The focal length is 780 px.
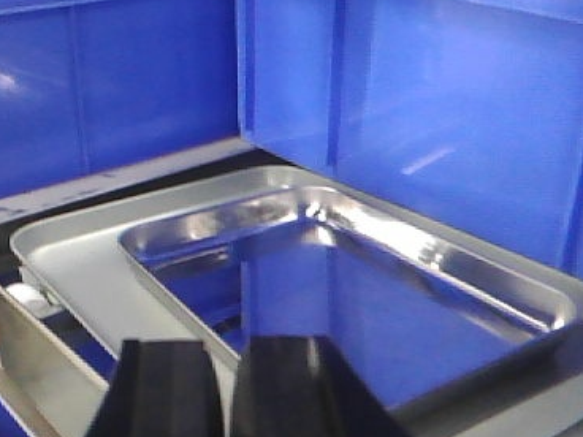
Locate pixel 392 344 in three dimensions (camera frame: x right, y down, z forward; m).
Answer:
(0.054, 0.068, 0.440)

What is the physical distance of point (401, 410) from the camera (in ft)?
1.161

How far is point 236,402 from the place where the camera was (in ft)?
0.331

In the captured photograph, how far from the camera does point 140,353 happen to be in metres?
0.110

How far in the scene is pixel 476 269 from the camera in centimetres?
48.6

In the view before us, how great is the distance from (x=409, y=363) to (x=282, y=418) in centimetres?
33.7

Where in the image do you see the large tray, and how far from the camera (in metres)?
[68,260], 0.504 metres

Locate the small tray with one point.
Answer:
[371,298]

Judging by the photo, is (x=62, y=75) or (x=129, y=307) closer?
(x=129, y=307)

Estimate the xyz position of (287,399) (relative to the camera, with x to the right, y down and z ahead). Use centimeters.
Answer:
(-0.1, 2.2, 9.7)

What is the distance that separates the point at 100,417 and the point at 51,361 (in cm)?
34.3

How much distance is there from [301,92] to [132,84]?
14.9cm

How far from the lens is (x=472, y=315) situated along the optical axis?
1.526 ft

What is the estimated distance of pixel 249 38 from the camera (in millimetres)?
616

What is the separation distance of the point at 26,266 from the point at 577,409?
325mm

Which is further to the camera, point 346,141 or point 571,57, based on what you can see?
point 346,141

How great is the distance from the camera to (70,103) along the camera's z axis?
2.044ft

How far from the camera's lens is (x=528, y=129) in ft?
1.562
